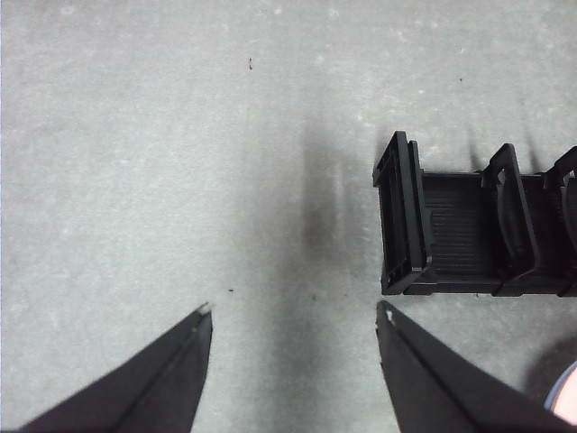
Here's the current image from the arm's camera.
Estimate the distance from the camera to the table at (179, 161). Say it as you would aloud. Four hundred six millimetres.
